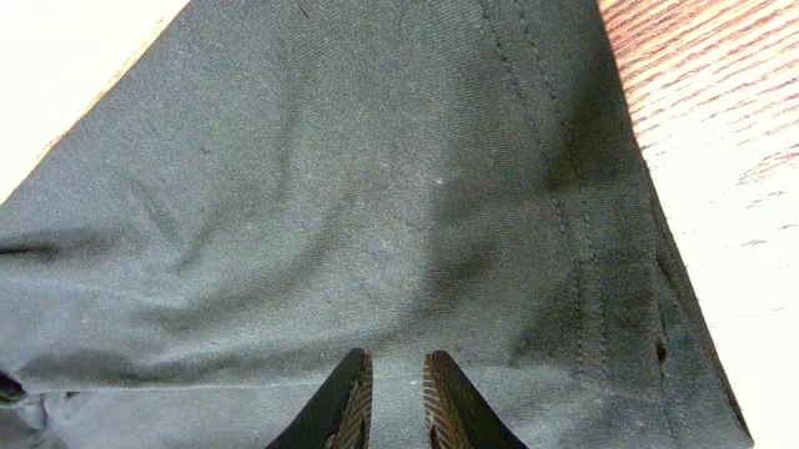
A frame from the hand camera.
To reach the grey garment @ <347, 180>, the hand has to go left.
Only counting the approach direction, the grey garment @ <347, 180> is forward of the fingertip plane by six centimetres.
